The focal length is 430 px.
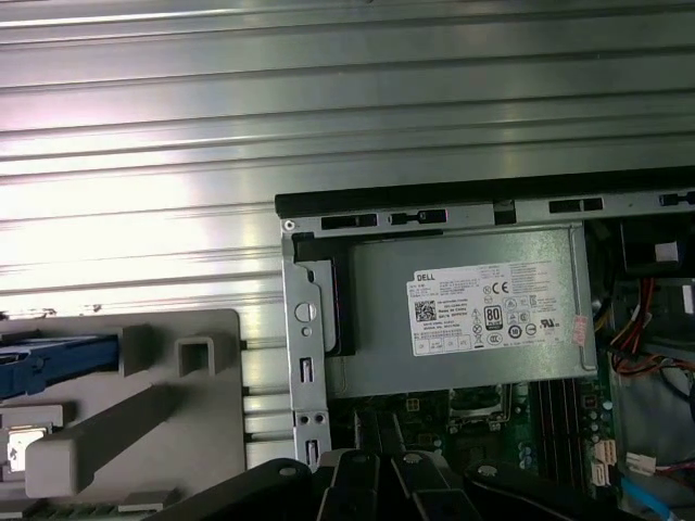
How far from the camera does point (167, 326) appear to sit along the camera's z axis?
366mm

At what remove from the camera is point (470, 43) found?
38.2cm

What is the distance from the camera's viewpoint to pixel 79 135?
1.242 ft

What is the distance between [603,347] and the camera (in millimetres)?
334

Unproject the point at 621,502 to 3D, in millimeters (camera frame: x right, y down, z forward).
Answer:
(230, 194, 354)

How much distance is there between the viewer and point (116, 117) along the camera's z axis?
14.93 inches

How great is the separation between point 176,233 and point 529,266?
28.9 cm

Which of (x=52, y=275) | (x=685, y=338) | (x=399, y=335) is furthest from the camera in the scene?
(x=52, y=275)

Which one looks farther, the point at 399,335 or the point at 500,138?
the point at 500,138

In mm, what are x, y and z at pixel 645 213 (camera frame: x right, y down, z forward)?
(148, -27, 209)

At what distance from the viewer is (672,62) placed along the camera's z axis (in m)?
0.38

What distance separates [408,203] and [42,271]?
342mm

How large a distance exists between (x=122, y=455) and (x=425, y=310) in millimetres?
303

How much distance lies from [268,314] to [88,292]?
16.0 cm

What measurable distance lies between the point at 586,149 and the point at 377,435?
356 mm

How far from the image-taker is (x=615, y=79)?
14.98 inches

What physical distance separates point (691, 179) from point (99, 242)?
42.1cm

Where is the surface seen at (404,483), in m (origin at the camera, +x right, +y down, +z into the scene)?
(0.014, 0.050, 0.100)

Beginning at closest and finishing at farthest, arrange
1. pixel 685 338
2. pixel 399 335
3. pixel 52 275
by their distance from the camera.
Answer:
pixel 399 335
pixel 685 338
pixel 52 275

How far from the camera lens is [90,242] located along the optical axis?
0.38 m

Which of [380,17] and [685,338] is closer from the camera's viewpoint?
[685,338]

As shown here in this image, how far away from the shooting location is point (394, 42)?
0.38 metres
